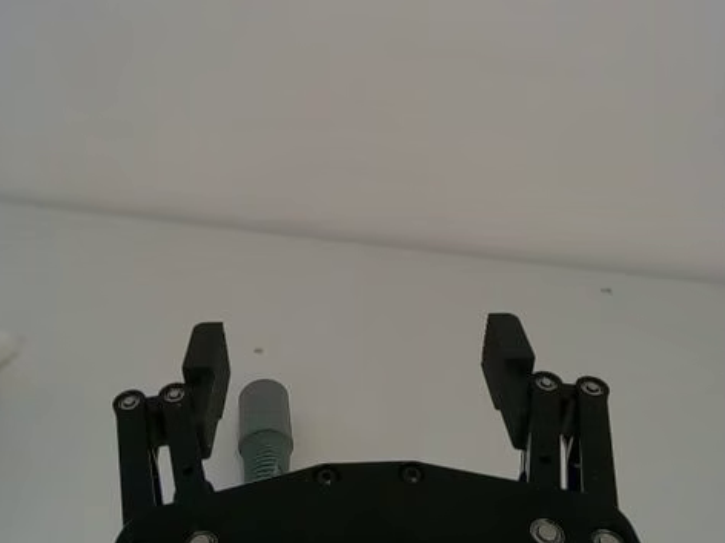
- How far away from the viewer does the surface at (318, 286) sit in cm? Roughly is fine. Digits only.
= 44
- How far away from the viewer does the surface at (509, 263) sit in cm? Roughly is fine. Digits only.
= 48
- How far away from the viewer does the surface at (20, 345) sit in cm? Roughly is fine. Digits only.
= 37
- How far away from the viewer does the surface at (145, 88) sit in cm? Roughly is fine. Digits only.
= 45
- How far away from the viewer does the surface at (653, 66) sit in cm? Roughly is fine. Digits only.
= 40
